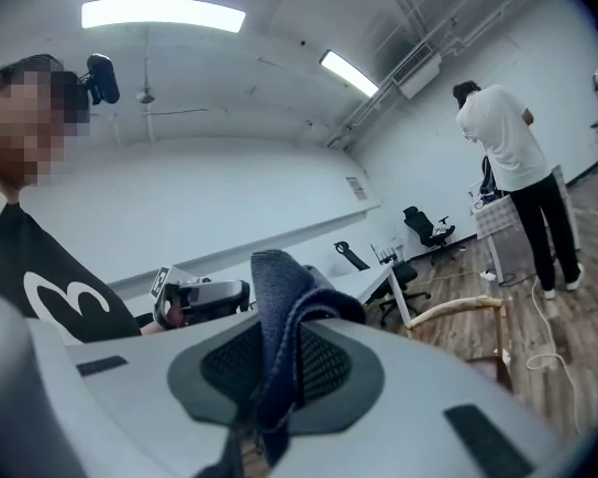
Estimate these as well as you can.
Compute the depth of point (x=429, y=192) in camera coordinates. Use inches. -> 111 inches.
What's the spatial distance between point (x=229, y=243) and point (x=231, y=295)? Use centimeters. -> 147 centimeters.
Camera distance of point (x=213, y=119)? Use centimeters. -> 161 centimeters.
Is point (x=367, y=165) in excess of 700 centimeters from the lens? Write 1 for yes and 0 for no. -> 0
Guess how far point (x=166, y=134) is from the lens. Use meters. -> 1.41 meters.
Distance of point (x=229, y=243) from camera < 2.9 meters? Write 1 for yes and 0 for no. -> 1
